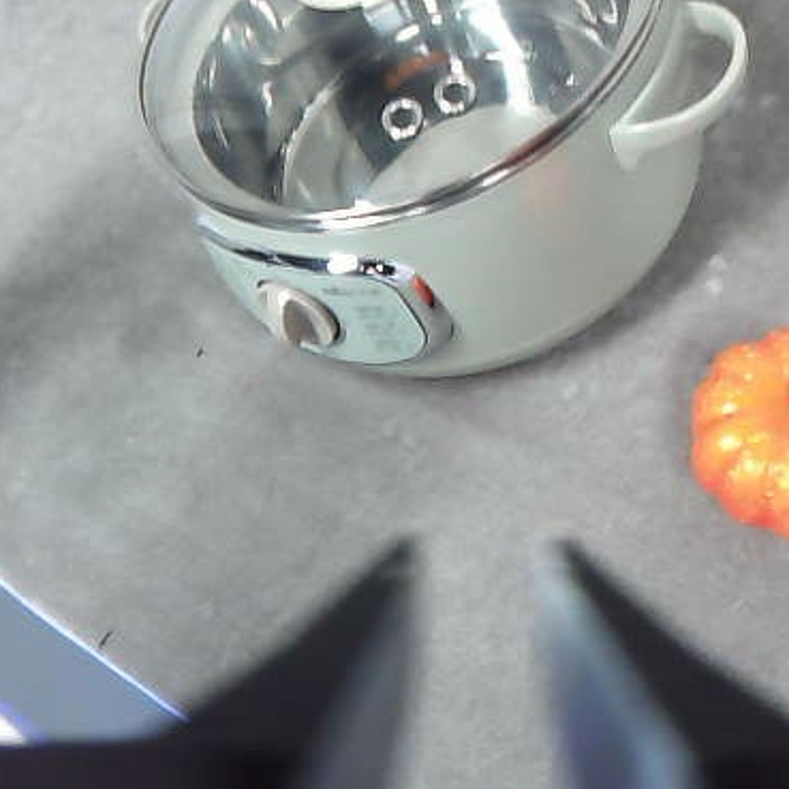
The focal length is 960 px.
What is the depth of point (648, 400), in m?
0.444
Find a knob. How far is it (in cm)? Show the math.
Position in the image: (298, 319)
Edge pixels: (260, 300), (337, 338)
Size in pixels = √((337 − 260)² + (338 − 300)²) = 86 px
True size ≈ 3.6 cm
Depth = focal length × true size ÷ size in pixels = 960 × 3.6 ÷ 86 = 40.2 cm
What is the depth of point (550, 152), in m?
0.359
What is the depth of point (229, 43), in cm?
48.5
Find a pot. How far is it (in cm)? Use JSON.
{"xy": [426, 107], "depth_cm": 53.5}
